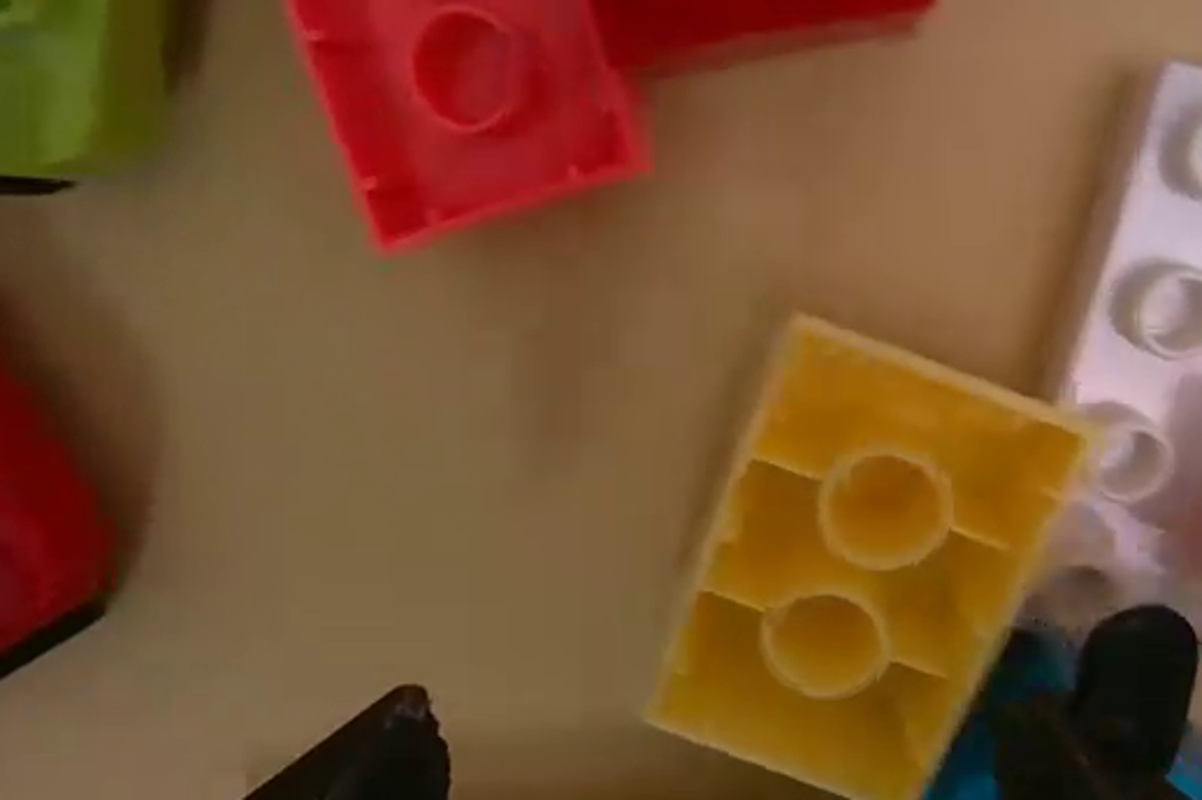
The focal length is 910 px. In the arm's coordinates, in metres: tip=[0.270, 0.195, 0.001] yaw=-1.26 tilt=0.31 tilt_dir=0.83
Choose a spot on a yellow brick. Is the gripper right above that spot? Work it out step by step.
Yellow brick: at (882, 511)
Where the gripper would land: (726, 706)
Gap right in the image ≈ 0.017 m
Gap up in the image ≈ 0.023 m
Image right, in the arm's axes = (cos(yaw), sin(yaw)) = (cos(-1.26), sin(-1.26)) = (0.306, -0.952)
Image up, in the arm's axes = (-sin(yaw), cos(yaw)) = (0.952, 0.306)
Move = gap right × image right + gap up × image up = 0.017 × (0.306, -0.952) + 0.023 × (0.952, 0.306) = (0.027, -0.009) m
New position = tip + move = (0.270, 0.195) + (0.027, -0.009) = (0.297, 0.186) m
Length of the move = √(0.027² + (-0.009)²) = 0.028 m
Lined up (within 0.02 m)? 0.028 ≥ 0.02, so no
